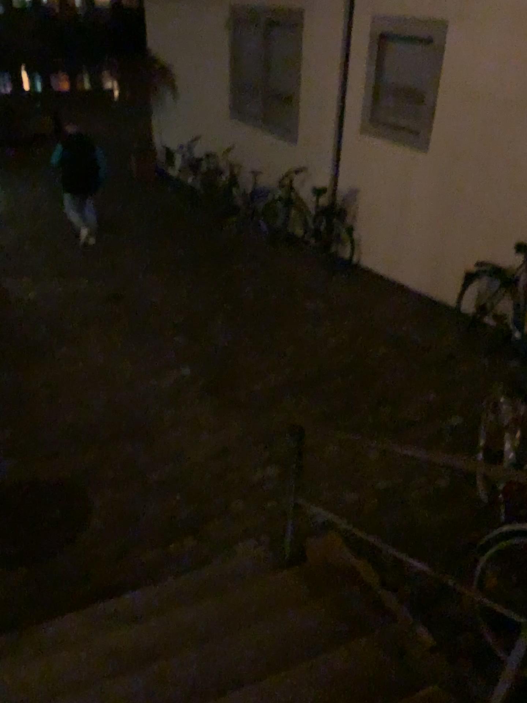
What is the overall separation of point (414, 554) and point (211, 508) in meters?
1.19

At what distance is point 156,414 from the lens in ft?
14.4

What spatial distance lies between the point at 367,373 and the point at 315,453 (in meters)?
1.14

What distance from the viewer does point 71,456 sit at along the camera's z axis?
395 cm

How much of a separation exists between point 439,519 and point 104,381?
2.77 meters

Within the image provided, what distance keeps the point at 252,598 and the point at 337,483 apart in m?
1.22

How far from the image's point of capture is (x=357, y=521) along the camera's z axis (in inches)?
135

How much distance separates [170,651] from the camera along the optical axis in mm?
2320

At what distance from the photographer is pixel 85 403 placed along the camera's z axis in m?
4.50

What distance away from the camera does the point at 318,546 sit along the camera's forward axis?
2947 mm

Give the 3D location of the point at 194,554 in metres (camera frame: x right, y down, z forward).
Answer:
(-0.36, 1.14, 3.18)

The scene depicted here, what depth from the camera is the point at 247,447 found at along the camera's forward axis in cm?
404

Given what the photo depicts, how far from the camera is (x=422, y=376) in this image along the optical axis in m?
4.79

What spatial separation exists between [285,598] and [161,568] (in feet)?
2.62

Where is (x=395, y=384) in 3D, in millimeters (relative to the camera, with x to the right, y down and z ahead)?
(1059, 323, 4699)

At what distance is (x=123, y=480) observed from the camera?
3752 mm

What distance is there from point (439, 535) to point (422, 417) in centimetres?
111

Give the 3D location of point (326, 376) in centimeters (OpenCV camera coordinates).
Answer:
(53, 27, 484)
